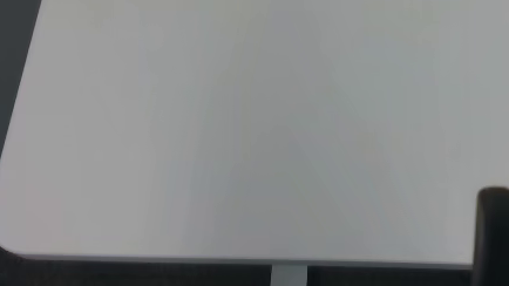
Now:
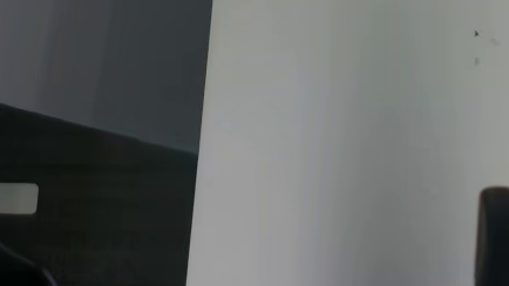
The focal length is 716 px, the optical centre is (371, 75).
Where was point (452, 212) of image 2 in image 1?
[302, 116]
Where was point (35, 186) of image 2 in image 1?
out of view
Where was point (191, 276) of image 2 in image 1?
[0, 184]
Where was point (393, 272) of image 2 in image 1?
[236, 175]
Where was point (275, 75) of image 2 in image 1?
out of view
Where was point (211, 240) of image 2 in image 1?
[29, 147]
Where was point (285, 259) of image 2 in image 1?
[115, 165]
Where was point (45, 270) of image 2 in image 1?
out of view
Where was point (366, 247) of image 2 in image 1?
[208, 152]
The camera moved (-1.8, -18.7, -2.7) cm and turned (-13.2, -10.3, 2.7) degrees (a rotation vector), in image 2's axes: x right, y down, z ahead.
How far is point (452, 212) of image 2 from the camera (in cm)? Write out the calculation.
Match in image 1: (302, 116)
Lens distortion: small
Corrected for the turn = (302, 116) rotated by (13.2, 10.3, -2.7) degrees = (430, -50)
Disparity in y = -50 - 212 = -262 px
Pixels from centre = -50 - 75 = -125 px
Depth = (focal length · move down - pixels from centre · move ahead) / disparity = (716 · (-18.7) - (-125) · (-2.7)) / (-262) = (-13389.2 - 337.5) / (-262) = -13726.7 / (-262) = 52.4 cm
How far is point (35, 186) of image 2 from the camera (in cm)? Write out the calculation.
Match in image 1: out of view, so can't triangulate
Estimated depth ≈ 159.3 cm
